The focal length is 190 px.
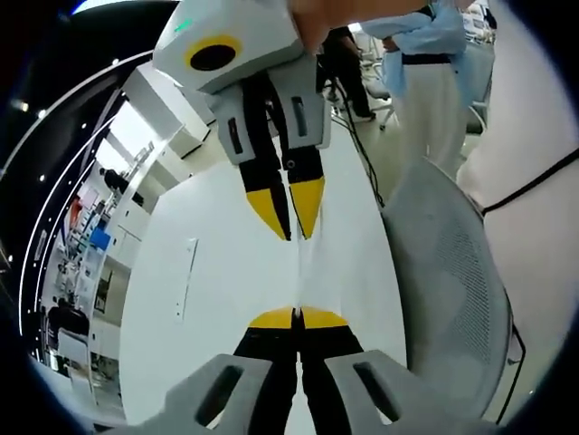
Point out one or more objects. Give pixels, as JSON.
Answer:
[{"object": "zip bag", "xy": [298, 268]}]

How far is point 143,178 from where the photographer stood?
2.013 metres

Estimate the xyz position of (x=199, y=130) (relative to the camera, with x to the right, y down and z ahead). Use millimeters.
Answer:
(-2100, -1906, 3537)

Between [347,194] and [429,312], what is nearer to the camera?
[429,312]

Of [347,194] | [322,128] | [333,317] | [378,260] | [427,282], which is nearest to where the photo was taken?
[333,317]

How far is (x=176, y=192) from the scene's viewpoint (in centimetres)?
92.5

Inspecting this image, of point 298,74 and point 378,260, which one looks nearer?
point 298,74

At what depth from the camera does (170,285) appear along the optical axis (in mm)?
538

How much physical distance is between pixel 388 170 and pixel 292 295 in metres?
1.358

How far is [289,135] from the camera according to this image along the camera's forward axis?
11.4cm

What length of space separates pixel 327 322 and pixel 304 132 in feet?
0.360

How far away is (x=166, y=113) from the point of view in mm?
2783

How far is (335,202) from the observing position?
0.459 m

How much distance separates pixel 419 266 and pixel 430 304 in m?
0.074

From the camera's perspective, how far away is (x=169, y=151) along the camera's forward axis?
8.294 feet

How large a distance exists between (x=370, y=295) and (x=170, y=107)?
4269mm

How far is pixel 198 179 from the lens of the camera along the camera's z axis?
870 millimetres

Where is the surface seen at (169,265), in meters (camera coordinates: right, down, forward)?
(-0.477, 0.180, 0.601)
